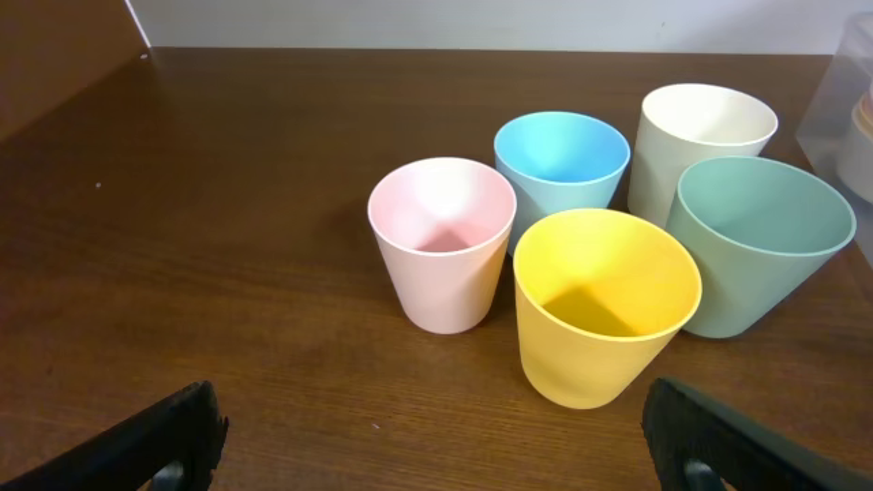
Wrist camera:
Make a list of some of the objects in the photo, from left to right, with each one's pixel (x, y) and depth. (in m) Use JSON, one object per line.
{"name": "pink cup", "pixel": [441, 225], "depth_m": 0.276}
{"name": "blue cup", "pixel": [553, 162], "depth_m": 0.300}
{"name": "yellow cup", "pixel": [600, 292], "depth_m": 0.241}
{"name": "white cup", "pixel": [681, 126], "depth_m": 0.309}
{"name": "green cup", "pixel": [755, 229], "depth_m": 0.253}

